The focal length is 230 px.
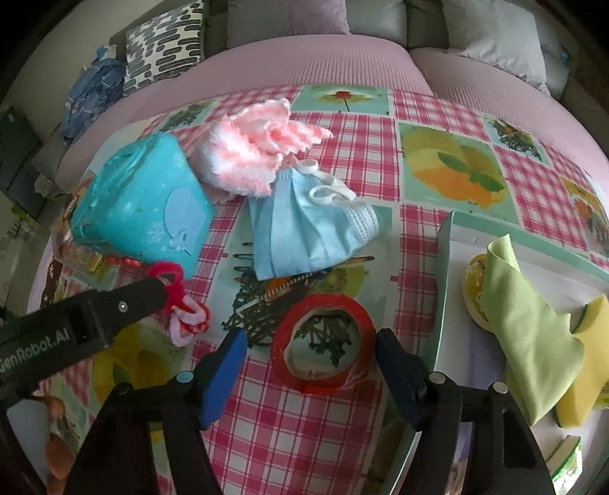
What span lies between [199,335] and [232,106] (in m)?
0.299

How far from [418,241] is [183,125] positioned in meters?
0.346

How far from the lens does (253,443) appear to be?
111 mm

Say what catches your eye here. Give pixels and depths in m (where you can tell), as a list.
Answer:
- white tray [443,286]: 0.106 m
- blue face mask [305,229]: 0.138 m
- green cloth [525,324]
- pipe-cleaner flower [183,308]: 0.128 m
- fluffy pink cloth [259,149]: 0.147 m
- red tape roll [280,352]: 0.118 m

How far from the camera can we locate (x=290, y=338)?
121mm

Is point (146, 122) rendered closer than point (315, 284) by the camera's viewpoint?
No

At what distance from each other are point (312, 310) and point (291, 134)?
13.9 centimetres

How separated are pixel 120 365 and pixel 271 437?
5.52 inches

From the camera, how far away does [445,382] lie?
0.068m

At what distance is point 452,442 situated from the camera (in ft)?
0.138

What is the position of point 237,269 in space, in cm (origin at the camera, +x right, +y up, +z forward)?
(-4.9, 0.0, 15.8)

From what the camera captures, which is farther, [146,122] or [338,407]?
[146,122]

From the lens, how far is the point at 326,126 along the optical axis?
210mm

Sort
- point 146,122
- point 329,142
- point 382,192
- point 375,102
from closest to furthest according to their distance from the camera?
point 382,192, point 329,142, point 375,102, point 146,122

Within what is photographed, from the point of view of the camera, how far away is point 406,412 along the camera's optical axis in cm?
6.9

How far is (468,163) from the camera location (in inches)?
6.72

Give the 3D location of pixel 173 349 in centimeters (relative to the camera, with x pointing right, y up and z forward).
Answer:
(-9.6, -5.8, 14.0)

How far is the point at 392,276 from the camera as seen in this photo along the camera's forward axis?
0.140 m
